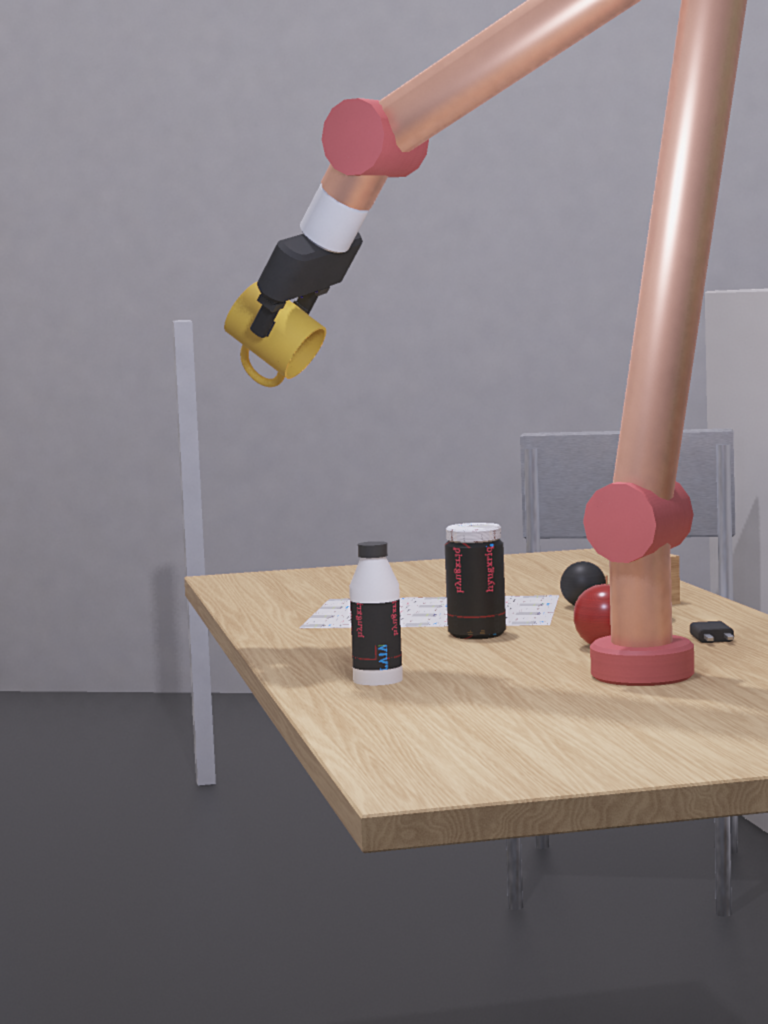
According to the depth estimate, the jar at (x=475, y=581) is 2.09 m from the camera.
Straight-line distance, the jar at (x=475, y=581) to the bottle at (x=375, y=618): 0.25 m.
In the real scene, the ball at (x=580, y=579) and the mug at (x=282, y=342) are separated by 0.49 m, point to point.
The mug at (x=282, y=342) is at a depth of 2.04 m.
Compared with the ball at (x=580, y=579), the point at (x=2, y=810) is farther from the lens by 2.02 m.
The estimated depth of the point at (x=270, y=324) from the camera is 2.03 m.
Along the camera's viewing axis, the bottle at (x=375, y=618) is 1.87 m out.
